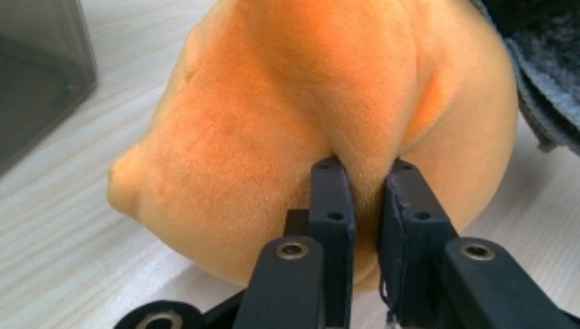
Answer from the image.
<question>How much larger is the depth of pixel (366, 306) than that of the soft orange cloth at (322, 108)? A rough figure will do. Write numbers in words.</question>
<answer>seven centimetres</answer>
<question>From the camera, how far is pixel (524, 248)? A rough figure will do. Write numbers in words.</question>
<answer>nineteen centimetres</answer>
<question>Guess how far pixel (457, 93) is from the lens. A rough figure will do. Write numbers in words.</question>
<answer>ten centimetres</answer>
<question>Tell me the distance from the viewpoint to pixel (435, 104). A rough figure will do. Write numbers in words.</question>
<answer>ten centimetres</answer>
<question>Which is nearer to us in this shot, pixel (290, 149) or pixel (75, 39)?</question>
<answer>pixel (290, 149)</answer>
<question>Pixel (310, 100) is how far from the camera? A rough figure will do. Write numbers in words.</question>
<answer>nine centimetres</answer>
